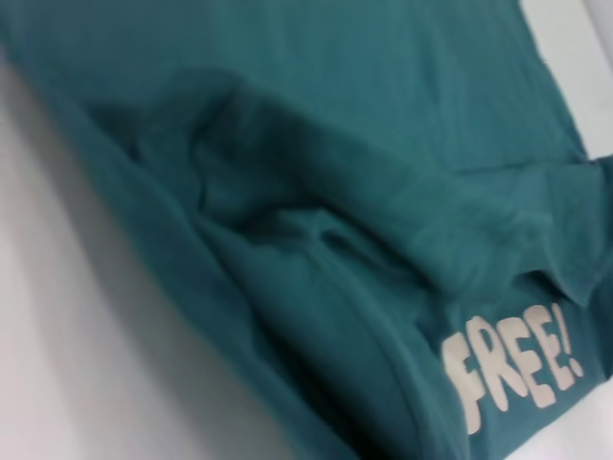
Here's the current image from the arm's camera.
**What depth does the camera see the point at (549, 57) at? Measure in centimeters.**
The camera is 58.8 cm from the point at (549, 57).

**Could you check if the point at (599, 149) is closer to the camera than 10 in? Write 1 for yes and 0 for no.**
0

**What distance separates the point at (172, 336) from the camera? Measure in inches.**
Close to 8.1 in.

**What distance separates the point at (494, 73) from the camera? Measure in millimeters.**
That's 470 mm.

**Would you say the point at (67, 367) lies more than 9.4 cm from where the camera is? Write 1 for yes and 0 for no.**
1

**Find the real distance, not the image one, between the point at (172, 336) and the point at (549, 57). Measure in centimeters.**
It's about 52.6 cm.

